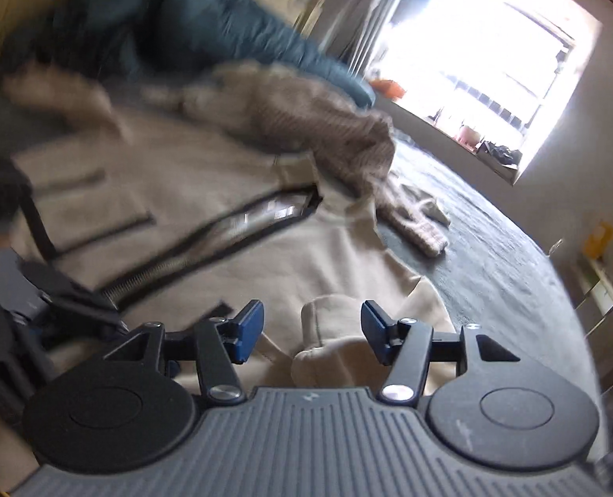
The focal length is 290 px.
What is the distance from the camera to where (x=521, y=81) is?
5.840 ft

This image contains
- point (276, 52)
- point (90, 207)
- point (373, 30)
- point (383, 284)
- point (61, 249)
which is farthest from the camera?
point (373, 30)

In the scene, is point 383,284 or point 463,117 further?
point 463,117

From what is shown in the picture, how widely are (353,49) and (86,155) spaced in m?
2.006

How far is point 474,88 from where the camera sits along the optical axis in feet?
6.753

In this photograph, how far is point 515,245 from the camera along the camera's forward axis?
0.792 m

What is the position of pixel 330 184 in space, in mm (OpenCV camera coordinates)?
(42, -111, 504)

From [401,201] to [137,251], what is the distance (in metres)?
0.451

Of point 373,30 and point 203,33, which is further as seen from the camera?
point 373,30

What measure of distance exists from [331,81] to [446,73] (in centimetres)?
177.8

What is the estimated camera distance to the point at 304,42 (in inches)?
41.12

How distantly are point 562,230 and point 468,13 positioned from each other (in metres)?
1.997

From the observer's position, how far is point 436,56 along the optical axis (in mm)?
2070

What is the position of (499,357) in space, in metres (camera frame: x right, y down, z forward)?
(0.055, 0.031, 0.066)

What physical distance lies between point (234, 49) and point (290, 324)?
0.886 metres

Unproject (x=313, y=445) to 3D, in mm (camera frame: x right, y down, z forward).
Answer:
(1, 36, 45)

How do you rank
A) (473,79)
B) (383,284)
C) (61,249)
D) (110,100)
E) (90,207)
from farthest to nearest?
(473,79)
(110,100)
(383,284)
(90,207)
(61,249)

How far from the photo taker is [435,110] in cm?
231.3

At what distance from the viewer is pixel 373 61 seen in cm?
194.6

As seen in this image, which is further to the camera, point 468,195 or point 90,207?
point 468,195

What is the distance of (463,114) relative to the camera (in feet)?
7.183

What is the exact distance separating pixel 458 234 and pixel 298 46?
94.5 centimetres

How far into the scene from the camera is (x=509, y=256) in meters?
0.666
